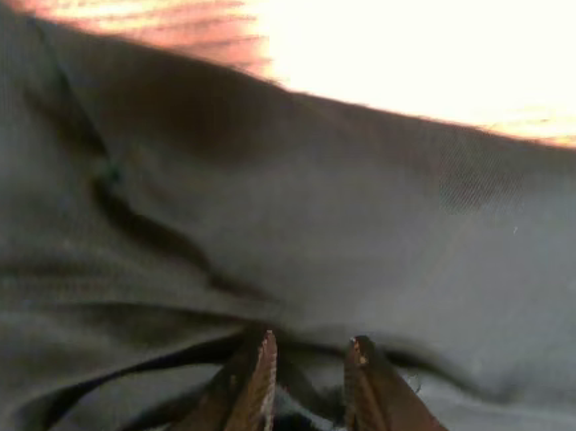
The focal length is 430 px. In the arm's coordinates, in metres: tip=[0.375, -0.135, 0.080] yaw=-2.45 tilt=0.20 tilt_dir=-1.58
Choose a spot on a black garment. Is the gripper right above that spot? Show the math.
Black garment: at (147, 203)
Going straight down, the gripper lands at: (286, 227)
Error right in the picture ≈ -0.051 m
Error up in the picture ≈ 0.010 m
Picture right, in the arm's axes = (cos(yaw), sin(yaw)) = (cos(-2.45), sin(-2.45)) = (-0.770, -0.638)
Picture up, in the arm's axes = (-sin(yaw), cos(yaw)) = (0.638, -0.770)
Move = error right × picture right + error up × picture up = -0.051 × (-0.770, -0.638) + 0.010 × (0.638, -0.770) = (0.046, 0.025) m
New position = tip + move = (0.375, -0.135) + (0.046, 0.025) = (0.421, -0.110) m
Distance to move = √(0.046² + 0.025²) = 0.052 m
Lined up (within 0.02 m)? 0.052 ≥ 0.02, so no
